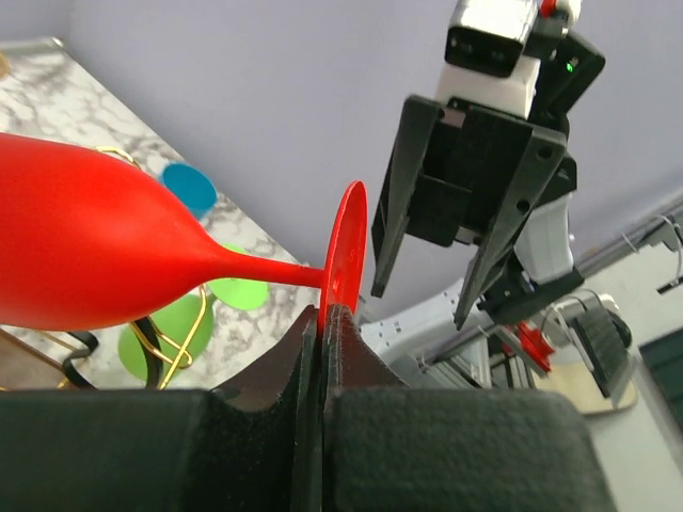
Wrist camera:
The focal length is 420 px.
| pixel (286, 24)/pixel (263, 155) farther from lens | Pixel (263, 155). |
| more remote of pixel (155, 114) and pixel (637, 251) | Pixel (155, 114). |
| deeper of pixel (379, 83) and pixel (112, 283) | Pixel (379, 83). |
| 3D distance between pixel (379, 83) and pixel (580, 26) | 316 millimetres. |
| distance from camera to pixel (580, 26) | 622 millimetres. |
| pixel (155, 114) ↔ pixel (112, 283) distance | 875 millimetres. |
